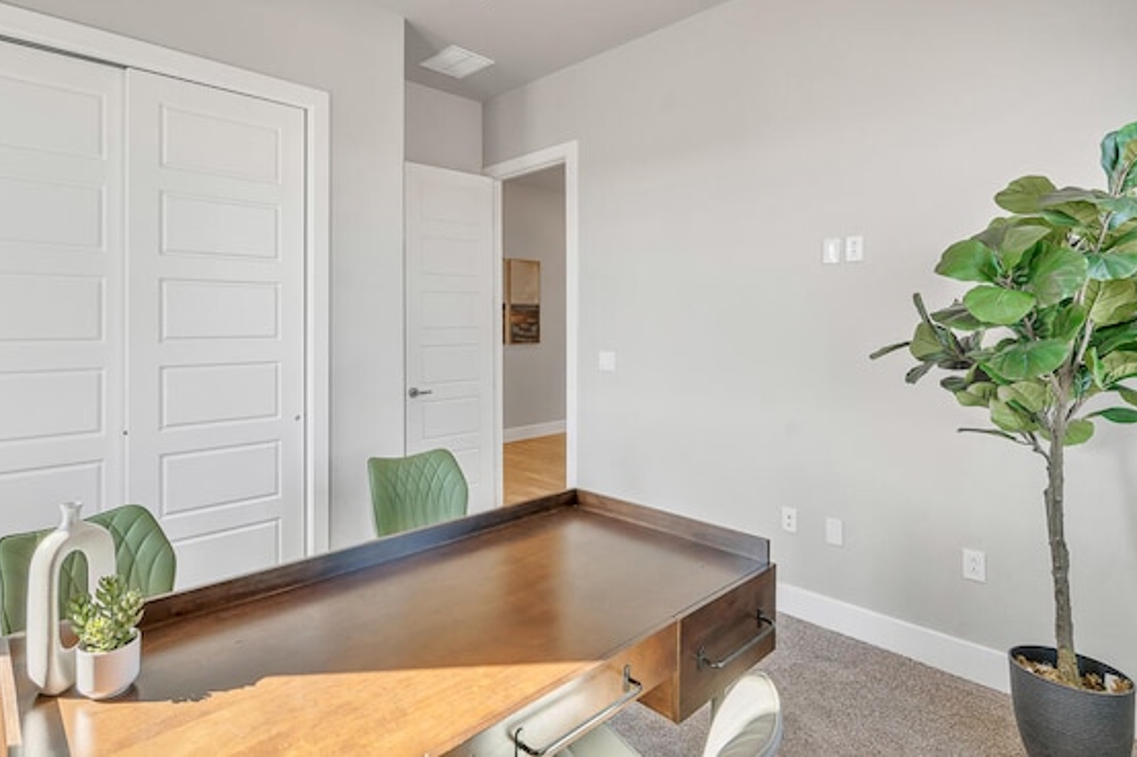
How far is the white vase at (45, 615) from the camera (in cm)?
94.0
